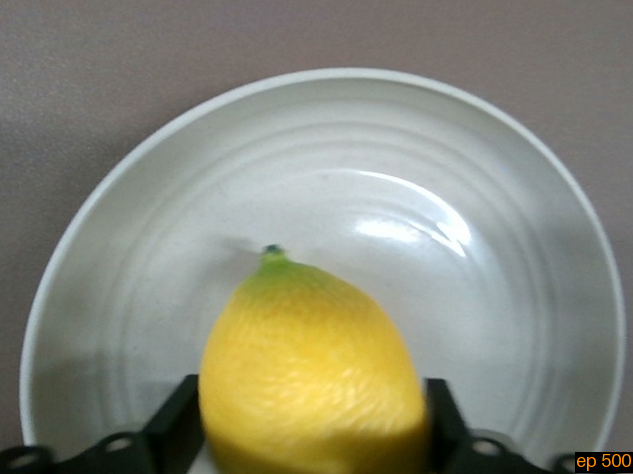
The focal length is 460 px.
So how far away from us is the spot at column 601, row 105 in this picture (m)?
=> 0.175
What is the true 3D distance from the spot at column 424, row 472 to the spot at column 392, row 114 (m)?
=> 0.106
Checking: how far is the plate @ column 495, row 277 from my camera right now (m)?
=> 0.167
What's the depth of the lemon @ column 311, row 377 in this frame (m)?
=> 0.106
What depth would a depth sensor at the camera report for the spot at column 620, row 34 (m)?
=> 0.173
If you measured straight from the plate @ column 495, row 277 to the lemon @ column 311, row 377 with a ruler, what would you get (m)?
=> 0.092
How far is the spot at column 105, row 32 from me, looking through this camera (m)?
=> 0.148
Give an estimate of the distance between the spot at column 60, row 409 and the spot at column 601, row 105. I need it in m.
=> 0.218
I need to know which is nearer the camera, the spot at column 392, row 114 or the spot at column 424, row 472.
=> spot at column 424, row 472
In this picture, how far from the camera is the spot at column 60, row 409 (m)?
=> 0.138
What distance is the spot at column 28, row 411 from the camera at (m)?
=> 0.131
